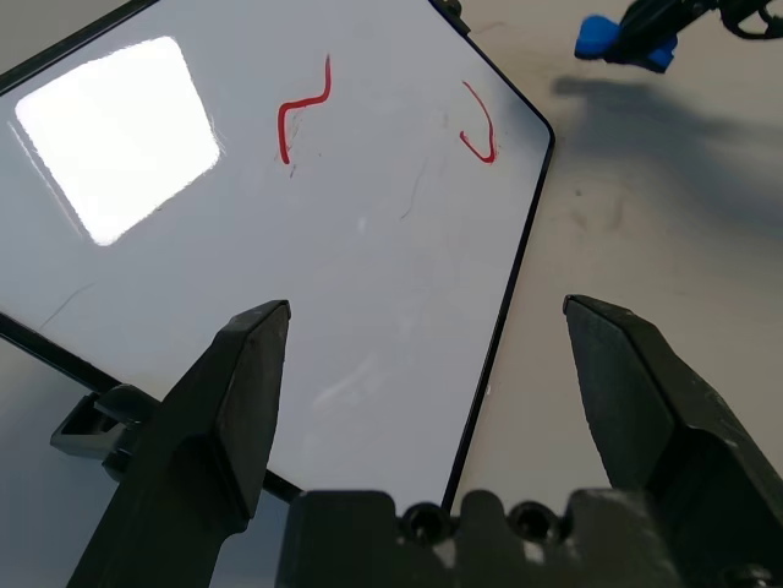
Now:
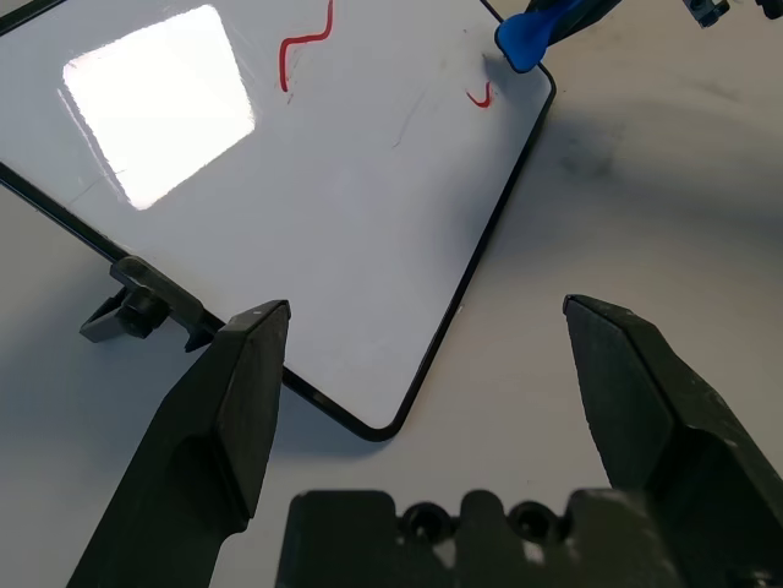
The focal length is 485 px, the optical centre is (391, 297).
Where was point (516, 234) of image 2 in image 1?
[535, 298]
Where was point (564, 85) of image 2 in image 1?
[562, 133]
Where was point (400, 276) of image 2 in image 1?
[424, 362]
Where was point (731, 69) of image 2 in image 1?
[723, 112]
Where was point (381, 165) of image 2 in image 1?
[393, 237]
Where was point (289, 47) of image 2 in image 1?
[287, 113]
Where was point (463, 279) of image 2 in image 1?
[488, 357]
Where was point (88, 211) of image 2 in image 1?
[63, 331]
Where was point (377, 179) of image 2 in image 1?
[391, 253]
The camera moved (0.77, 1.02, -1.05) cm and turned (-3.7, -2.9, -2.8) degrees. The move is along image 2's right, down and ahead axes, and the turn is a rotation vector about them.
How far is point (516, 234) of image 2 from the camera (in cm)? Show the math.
Same point in image 1: (535, 298)
Lens distortion: small
Corrected for the turn = (535, 298) rotated by (3.7, 2.9, 2.8) degrees = (563, 274)
Shift in x = 563 - 516 = 47 px
Pixels from centre = 563 - 391 = 172 px
Depth = (focal length × move right - pixels from centre × move ahead) / shift = (485 × 0.77 - 172 × (-1.05)) / 47 = (373.45 - (-180.6)) / 47 = 554.05 / 47 = 11.8 cm
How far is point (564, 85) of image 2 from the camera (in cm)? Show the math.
Same point in image 1: (562, 133)
Lens distortion: small
Corrected for the turn = (562, 133) rotated by (3.7, 2.9, 2.8) degrees = (604, 103)
Shift in x = 604 - 564 = 40 px
Pixels from centre = 604 - 391 = 213 px
Depth = (focal length × move right - pixels from centre × move ahead) / shift = (485 × 0.77 - 213 × (-1.05)) / 40 = (373.45 - (-223.65)) / 40 = 597.1 / 40 = 14.9 cm
